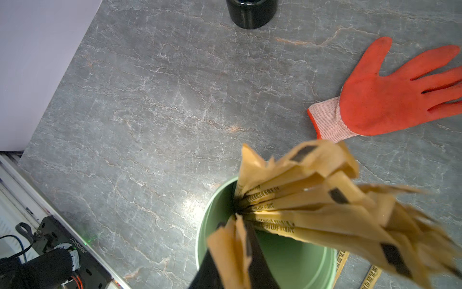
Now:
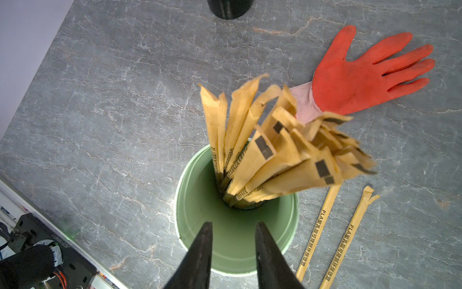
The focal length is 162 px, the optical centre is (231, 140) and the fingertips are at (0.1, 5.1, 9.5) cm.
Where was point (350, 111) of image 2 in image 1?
[382, 131]
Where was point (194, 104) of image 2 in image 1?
[211, 117]
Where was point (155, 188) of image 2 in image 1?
[170, 200]
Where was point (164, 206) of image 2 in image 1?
[178, 219]
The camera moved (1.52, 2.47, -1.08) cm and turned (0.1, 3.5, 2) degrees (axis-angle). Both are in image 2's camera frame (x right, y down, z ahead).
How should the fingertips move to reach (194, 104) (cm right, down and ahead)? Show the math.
In image 1: (211, 117)
Lens distortion: small, but non-square pixels can throw off triangulation
Estimated depth ≈ 30.8 cm
Right of the camera ≈ -7.2 cm
Down from the camera ≈ -6.3 cm
From the fingertips = (right, down, depth) - fingertips = (-7.2, -6.3, 30.8) - (0.1, 5.1, 9.5) = (-7.3, -11.4, 21.3) cm
Would the fingertips close on that exact spot? no
